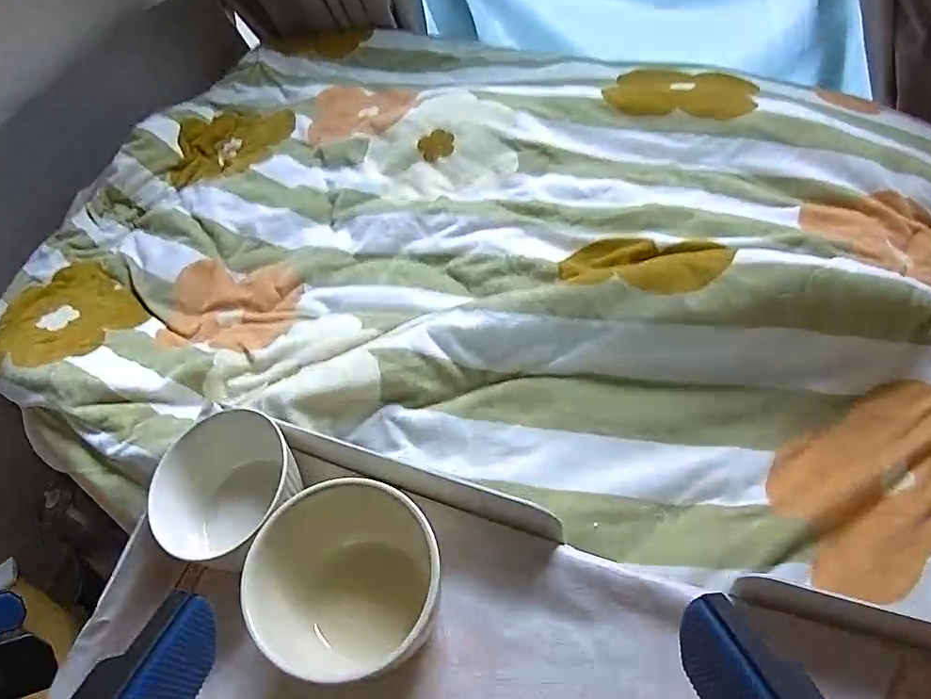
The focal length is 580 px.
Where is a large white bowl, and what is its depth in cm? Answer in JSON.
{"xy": [341, 570], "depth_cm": 34.5}
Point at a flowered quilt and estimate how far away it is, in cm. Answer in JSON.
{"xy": [738, 323], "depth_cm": 51.2}
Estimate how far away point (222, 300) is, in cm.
84.7
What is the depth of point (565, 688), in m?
0.286
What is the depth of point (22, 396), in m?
0.683
